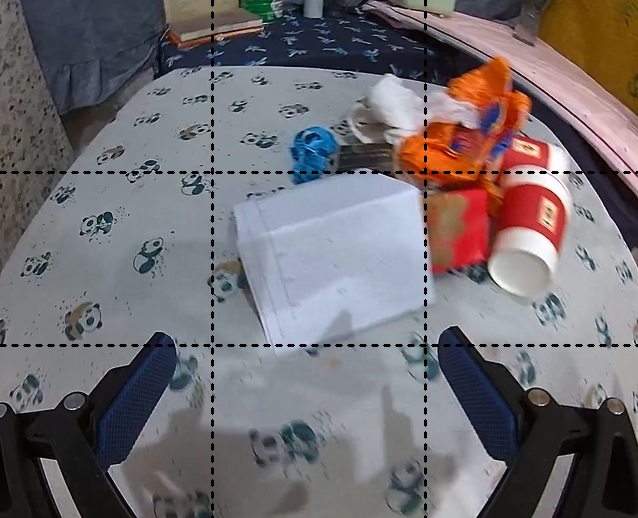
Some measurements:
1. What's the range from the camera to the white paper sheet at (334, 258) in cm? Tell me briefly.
It's 18.1 cm away.
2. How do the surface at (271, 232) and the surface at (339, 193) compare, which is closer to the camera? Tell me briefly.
The closer one is the surface at (271, 232).
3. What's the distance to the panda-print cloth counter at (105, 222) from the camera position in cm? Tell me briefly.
Estimated at 22.9 cm.
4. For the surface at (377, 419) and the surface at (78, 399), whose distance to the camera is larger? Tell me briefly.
The surface at (377, 419), it's more distant.
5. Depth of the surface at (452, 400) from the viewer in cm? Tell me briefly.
Estimated at 16.9 cm.
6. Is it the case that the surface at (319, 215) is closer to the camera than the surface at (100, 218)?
yes
